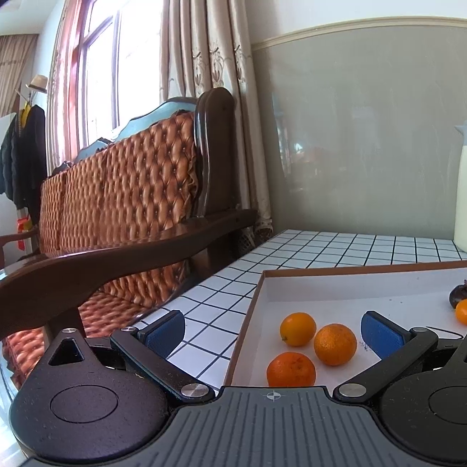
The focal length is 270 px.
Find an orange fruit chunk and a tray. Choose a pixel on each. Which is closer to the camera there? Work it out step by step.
Orange fruit chunk: at (299, 326), depth ≈ 25.7 cm
Tray: at (410, 294), depth ≈ 33.4 cm
Comparison: 25.7 < 33.4
Closer: orange fruit chunk
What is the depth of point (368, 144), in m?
0.611
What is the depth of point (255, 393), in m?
0.060
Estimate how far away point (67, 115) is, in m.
1.274
